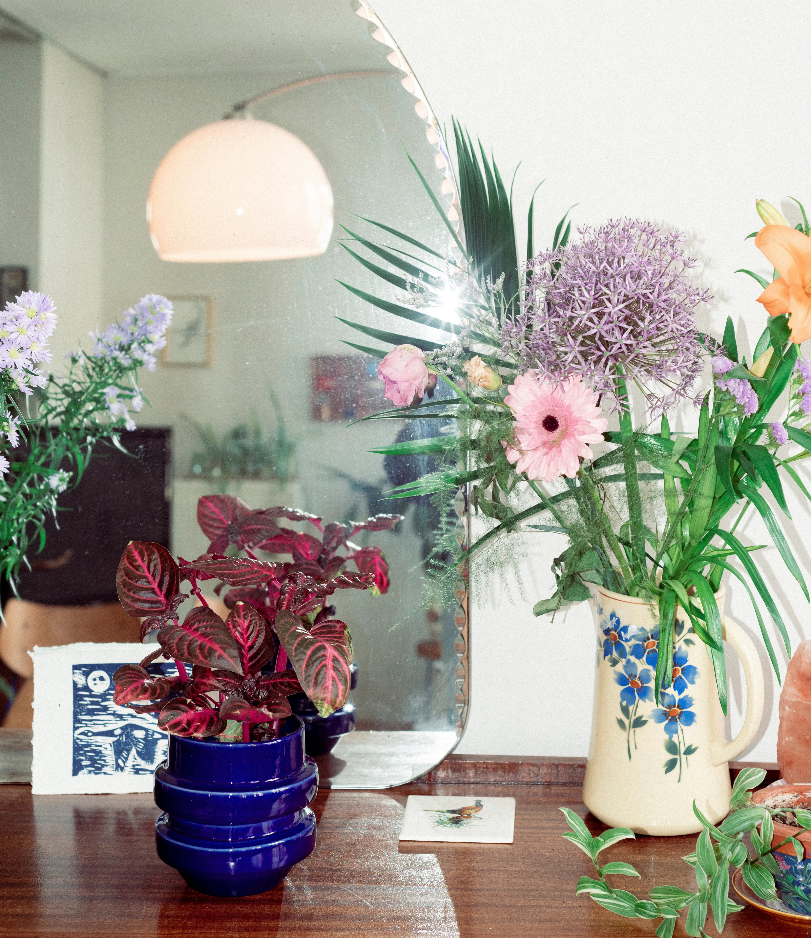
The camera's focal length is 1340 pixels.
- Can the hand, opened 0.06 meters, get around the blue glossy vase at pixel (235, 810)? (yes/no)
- no
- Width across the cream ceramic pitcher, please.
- 0.15 meters
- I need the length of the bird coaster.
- 0.10 meters
